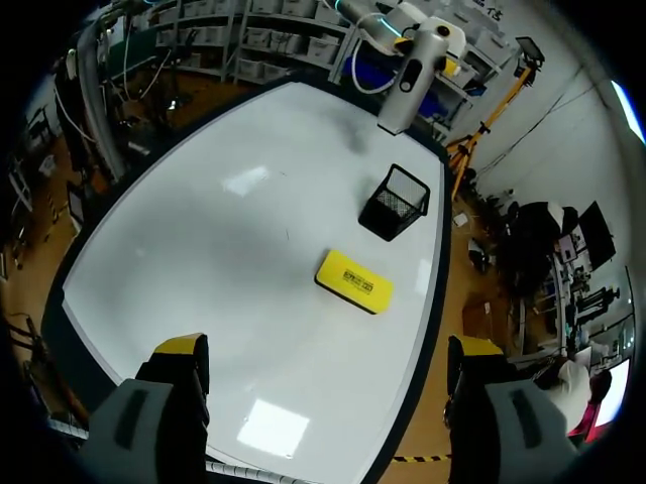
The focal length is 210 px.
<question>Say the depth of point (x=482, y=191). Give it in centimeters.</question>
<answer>about 215.7 cm</answer>
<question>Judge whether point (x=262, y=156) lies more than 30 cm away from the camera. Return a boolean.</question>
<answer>true</answer>
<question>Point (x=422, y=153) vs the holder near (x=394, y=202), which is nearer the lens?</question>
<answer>the holder near (x=394, y=202)</answer>
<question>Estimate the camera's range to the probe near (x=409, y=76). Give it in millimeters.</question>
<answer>about 209 mm</answer>
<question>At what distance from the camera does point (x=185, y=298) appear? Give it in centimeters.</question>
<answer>about 22.9 cm</answer>
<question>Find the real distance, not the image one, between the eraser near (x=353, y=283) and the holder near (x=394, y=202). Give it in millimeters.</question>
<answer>about 134 mm</answer>
